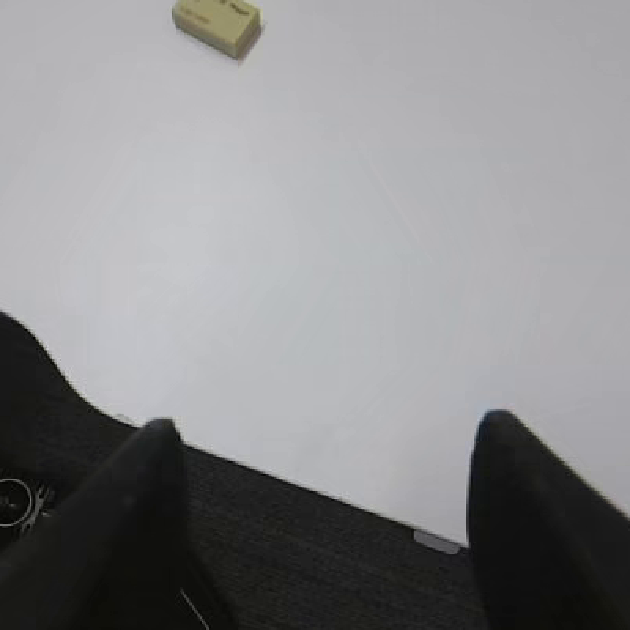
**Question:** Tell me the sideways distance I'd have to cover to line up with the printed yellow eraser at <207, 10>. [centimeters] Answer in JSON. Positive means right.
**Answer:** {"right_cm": -4.9}

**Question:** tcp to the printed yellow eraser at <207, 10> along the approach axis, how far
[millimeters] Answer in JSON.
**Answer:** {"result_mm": 254}

